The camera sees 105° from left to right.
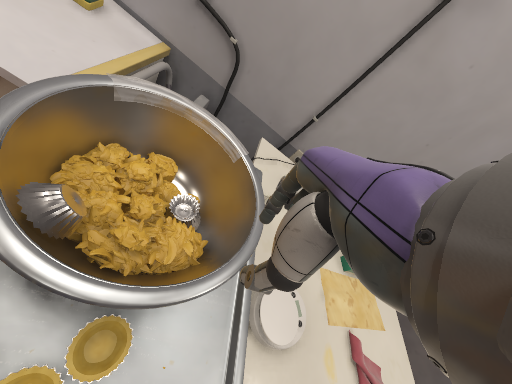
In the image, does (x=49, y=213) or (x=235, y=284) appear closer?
(x=49, y=213)

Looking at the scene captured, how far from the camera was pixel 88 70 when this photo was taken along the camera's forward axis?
0.54 meters

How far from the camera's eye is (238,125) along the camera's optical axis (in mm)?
1021

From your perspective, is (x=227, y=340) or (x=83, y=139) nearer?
(x=83, y=139)

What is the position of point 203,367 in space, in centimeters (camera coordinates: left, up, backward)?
(7.9, -26.5, -29.9)

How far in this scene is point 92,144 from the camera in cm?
31.1

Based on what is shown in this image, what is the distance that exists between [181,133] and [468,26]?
0.94 m

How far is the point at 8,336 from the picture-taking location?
21.1 centimetres

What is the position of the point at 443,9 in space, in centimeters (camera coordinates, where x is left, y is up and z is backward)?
(-57.9, 56.3, -61.2)

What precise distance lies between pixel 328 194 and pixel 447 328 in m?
0.06

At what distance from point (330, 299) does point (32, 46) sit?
3.404ft

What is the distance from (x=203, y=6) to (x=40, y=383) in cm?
100.7

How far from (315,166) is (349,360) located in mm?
684

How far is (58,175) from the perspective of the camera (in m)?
0.26

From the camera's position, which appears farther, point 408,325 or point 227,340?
point 408,325

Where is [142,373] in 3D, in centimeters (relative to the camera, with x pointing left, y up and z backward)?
(14.8, -23.6, -25.8)

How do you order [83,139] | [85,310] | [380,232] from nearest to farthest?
[380,232] → [85,310] → [83,139]

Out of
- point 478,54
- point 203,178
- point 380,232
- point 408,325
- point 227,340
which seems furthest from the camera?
point 408,325

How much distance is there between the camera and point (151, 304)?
18.9 cm

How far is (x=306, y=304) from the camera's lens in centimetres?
54.7

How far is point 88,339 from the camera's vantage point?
0.783 ft

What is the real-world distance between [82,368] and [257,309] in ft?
0.96

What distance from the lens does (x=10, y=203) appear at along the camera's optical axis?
0.570 feet
